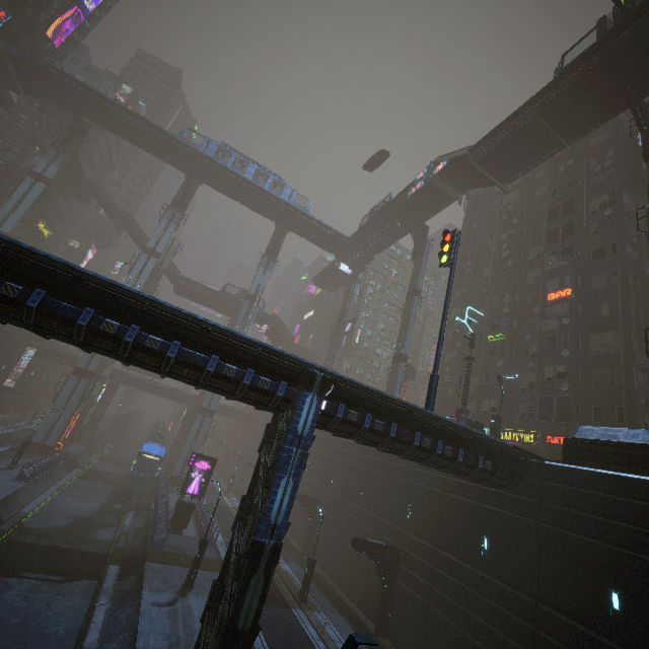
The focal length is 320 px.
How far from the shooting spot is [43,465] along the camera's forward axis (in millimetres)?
29594

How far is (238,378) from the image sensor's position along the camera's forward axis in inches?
458

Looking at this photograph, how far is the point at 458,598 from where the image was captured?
56.5 feet

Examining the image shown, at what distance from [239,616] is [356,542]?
1233 centimetres

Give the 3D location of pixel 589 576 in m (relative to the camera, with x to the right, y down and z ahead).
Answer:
(10.87, 10.33, 13.30)

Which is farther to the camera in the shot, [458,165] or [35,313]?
[458,165]

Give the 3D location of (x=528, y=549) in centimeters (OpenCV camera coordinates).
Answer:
(980, 1077, 1556)

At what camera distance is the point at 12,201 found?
40.2 metres

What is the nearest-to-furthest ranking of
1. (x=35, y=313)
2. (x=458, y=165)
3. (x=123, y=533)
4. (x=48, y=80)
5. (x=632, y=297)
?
(x=35, y=313) < (x=123, y=533) < (x=632, y=297) < (x=458, y=165) < (x=48, y=80)

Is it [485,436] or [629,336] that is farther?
[629,336]

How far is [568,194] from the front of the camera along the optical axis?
110ft

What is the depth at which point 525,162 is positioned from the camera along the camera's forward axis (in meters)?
29.8

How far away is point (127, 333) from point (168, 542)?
2185 centimetres

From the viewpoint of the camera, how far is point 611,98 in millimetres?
23734

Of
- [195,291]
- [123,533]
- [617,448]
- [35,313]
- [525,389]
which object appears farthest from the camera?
[195,291]

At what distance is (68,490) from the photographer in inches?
1251

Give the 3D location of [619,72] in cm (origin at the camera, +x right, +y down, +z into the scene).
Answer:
(2024, -1731, 2230)

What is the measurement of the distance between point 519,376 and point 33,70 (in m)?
66.4

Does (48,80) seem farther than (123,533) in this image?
Yes

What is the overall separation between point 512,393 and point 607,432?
16.9 m

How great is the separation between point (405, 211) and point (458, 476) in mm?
35905

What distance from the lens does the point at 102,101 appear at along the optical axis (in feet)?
137

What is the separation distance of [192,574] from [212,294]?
48.1 m
